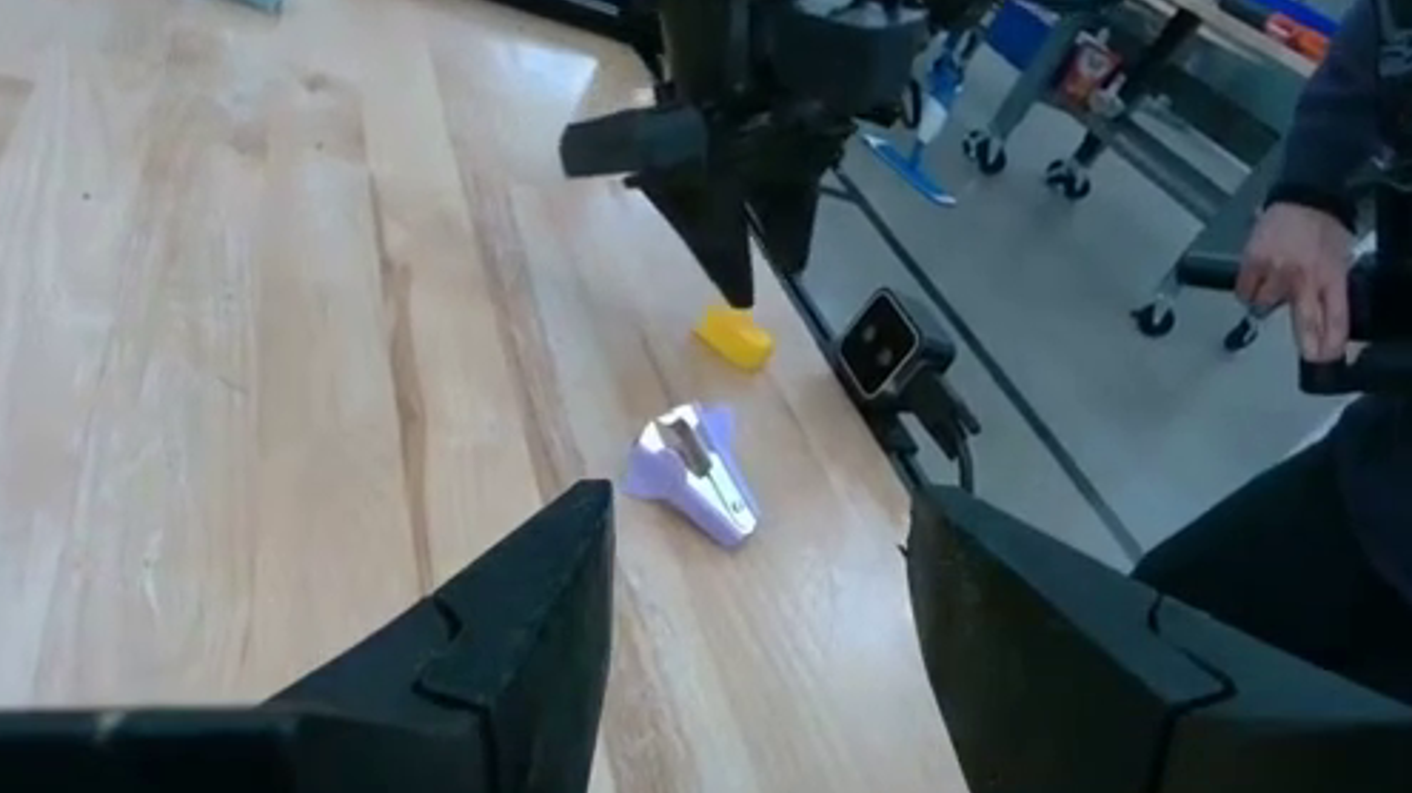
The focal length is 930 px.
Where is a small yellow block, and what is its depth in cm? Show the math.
Position in the image: (740, 340)
Opposite edges: (709, 313), (766, 361)
Size in the image = √((766 − 709)² + (361 − 313)²) = 75 px
Actual size ≈ 3.6 cm
Depth = focal length × actual size / size in the image = 930 × 3.6 / 75 = 44.6 cm
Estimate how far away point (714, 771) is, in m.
0.267
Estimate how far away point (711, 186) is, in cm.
39.6
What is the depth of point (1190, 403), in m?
3.005
